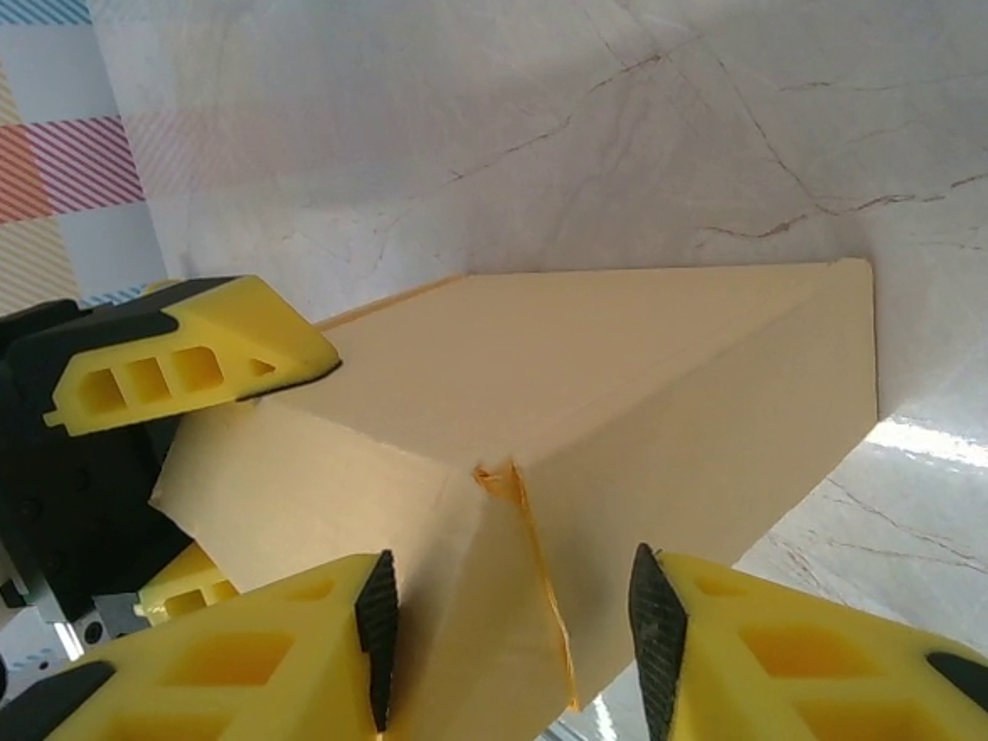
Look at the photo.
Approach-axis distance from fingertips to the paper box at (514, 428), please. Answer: 1.7 centimeters
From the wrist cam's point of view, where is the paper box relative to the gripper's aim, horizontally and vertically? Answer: left 0.0 centimeters, up 1.5 centimeters
